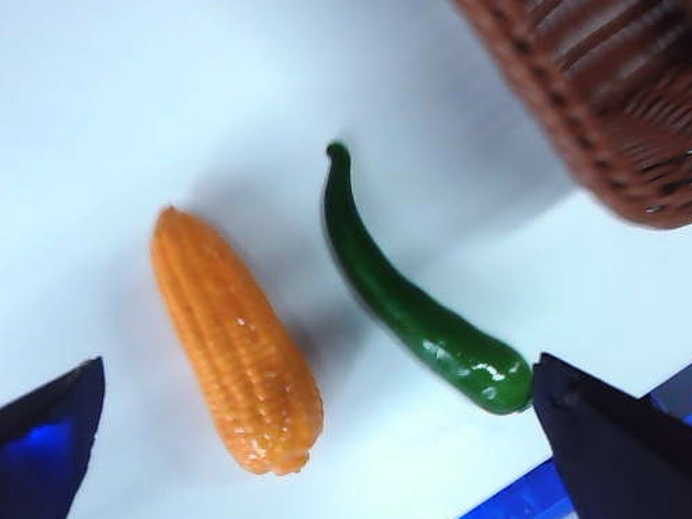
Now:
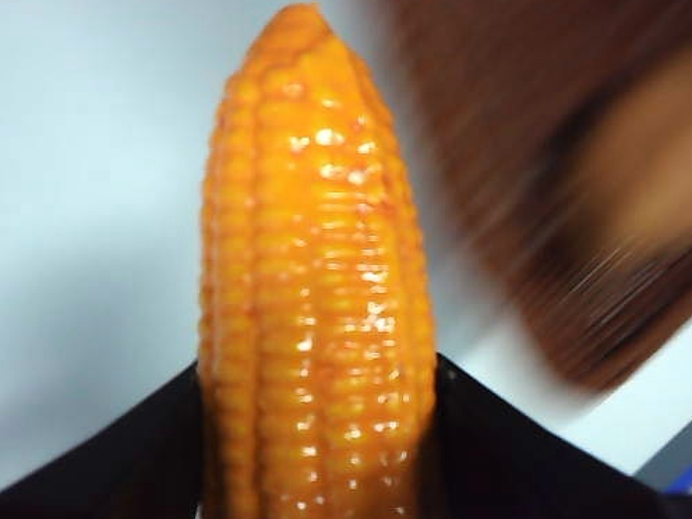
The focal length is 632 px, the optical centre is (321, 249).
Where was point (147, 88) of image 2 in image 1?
out of view
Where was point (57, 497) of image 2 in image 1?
on the gripper
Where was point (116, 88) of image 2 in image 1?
out of view
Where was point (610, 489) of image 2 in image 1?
on the gripper
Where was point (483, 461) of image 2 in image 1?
on the gripper
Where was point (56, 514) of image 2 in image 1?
on the gripper
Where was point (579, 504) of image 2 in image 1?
on the gripper
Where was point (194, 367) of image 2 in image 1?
on the gripper
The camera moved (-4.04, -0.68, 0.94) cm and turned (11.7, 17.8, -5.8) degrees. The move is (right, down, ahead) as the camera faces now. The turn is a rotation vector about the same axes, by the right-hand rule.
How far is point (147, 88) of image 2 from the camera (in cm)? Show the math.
Match in image 1: out of view, so can't triangulate
Depth ≈ 35.4 cm
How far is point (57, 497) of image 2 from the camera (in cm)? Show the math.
Match in image 1: it moves with the camera, so can't triangulate
Depth ≈ 7.8 cm
